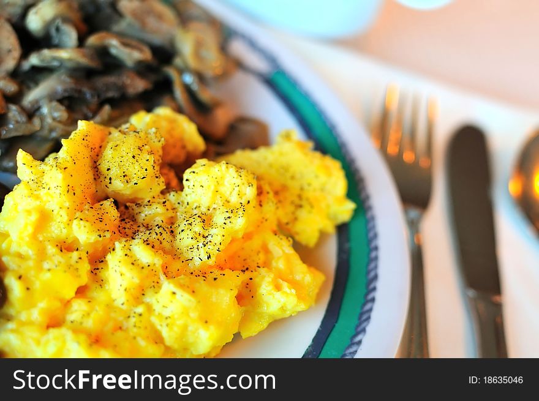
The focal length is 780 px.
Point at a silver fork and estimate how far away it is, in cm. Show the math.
Pixel: (411, 195)
Edges: (397, 87), (419, 357)
Apparent span = √((419 − 397)² + (357 − 87)²) = 271 px
True span ≈ 12.7 cm
Depth = focal length × true span ÷ apparent span = 780 × 12.7 ÷ 271 = 36.6 cm
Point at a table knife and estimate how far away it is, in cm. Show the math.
Pixel: (476, 236)
Edges: (462, 128), (491, 356)
Apparent span = √((491 − 462)² + (356 − 128)²) = 230 px
True span ≈ 10.3 cm
Depth = focal length × true span ÷ apparent span = 780 × 10.3 ÷ 230 = 34.9 cm
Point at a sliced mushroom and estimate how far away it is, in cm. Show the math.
Pixel: (62, 59)
Edges: (21, 62), (98, 59)
Apparent span = √((98 − 21)² + (62 − 59)²) = 77 px
True span ≈ 3.0 cm
Depth = focal length × true span ÷ apparent span = 780 × 3.0 ÷ 77 = 30.4 cm
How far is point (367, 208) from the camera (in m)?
0.329
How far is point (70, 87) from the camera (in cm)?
30.2
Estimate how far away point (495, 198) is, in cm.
36.9
